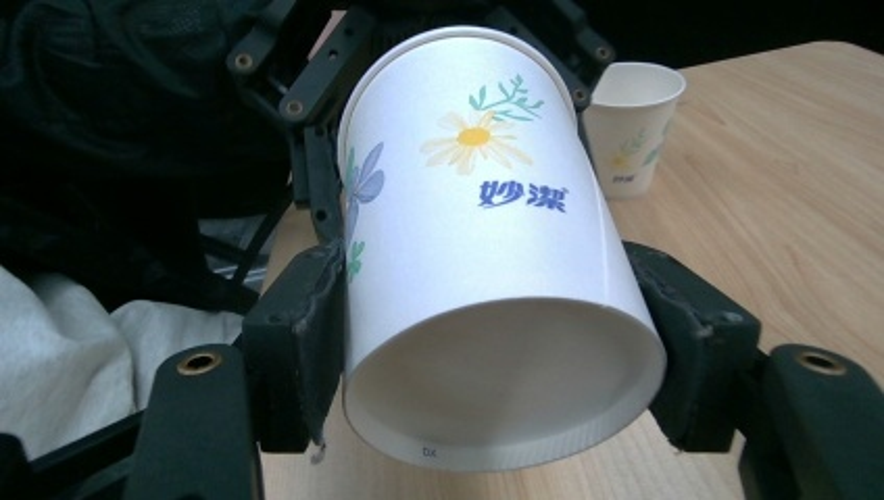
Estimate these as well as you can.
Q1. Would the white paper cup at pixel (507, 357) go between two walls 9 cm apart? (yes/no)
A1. yes

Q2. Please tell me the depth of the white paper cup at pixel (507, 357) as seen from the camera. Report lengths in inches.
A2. About 2.8 in from the camera.

